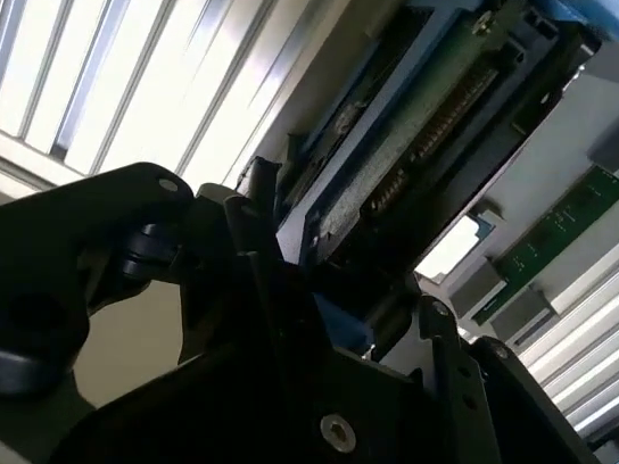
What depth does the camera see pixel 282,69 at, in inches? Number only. 8.6
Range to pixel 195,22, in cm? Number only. 21.2
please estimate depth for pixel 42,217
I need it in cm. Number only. 8.1
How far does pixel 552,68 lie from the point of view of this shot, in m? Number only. 0.098
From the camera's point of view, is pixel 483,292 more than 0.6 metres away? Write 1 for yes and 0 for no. 0
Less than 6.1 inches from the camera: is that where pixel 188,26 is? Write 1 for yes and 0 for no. 0
